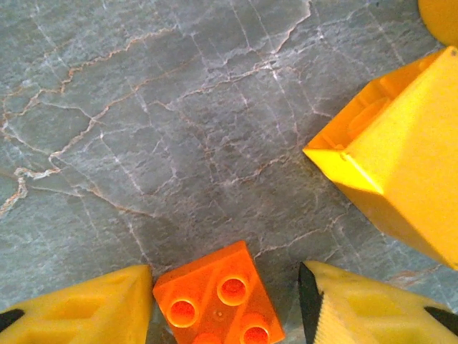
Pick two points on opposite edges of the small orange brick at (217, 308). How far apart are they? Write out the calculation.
True size: about 3.1 cm
Edge pixels: (171, 329), (265, 288)
Size in the image = sqrt((265 - 171)^2 + (329 - 288)^2) = 103 px
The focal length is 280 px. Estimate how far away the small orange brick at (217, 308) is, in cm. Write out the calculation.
Distance from the camera = focal length * true size / size in the image = 280 * 3.1 / 103 = 8.4 cm
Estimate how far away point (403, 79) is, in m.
0.070
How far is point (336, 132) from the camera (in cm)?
7.9
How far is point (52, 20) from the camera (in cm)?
8.6
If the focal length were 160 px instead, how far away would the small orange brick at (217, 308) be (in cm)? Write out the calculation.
Distance from the camera = focal length * true size / size in the image = 160 * 3.1 / 103 = 4.8 cm
